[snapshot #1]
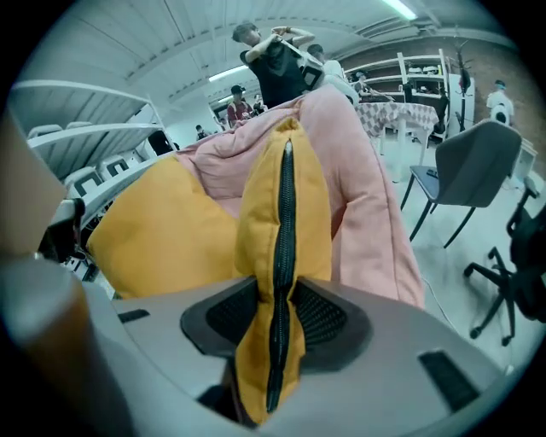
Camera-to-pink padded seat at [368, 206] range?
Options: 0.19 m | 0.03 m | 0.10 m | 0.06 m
0.19 m
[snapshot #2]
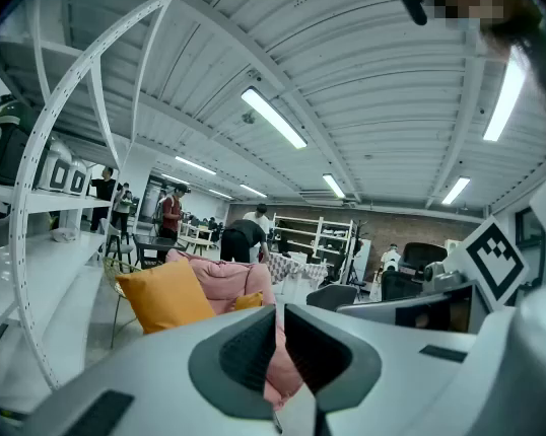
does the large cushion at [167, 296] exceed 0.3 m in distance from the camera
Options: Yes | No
Yes
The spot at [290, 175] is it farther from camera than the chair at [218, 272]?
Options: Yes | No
Yes
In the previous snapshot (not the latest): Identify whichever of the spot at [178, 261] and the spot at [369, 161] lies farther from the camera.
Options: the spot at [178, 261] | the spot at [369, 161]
the spot at [178, 261]
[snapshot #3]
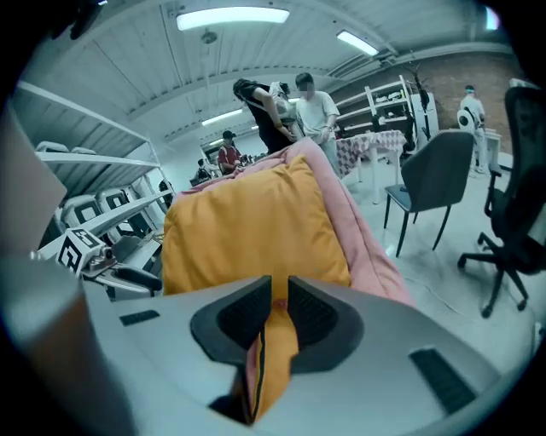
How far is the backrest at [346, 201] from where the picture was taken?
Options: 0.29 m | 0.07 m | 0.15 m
0.29 m
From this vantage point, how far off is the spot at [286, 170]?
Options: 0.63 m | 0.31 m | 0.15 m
0.31 m
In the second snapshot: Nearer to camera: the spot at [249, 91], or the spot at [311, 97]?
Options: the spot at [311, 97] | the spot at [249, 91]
the spot at [249, 91]
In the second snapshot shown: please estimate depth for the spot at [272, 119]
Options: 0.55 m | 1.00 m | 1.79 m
1.79 m
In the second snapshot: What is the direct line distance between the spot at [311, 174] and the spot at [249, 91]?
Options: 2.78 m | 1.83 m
2.78 m
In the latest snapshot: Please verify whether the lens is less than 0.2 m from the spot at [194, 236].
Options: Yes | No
No
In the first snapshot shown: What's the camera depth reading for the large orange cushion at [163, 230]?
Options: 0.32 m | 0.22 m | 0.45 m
0.22 m
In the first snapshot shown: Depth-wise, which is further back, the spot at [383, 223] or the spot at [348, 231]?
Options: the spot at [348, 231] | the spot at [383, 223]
the spot at [348, 231]
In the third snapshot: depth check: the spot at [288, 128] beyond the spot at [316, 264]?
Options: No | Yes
Yes
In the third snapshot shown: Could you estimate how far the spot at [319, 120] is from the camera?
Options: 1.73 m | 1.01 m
1.01 m
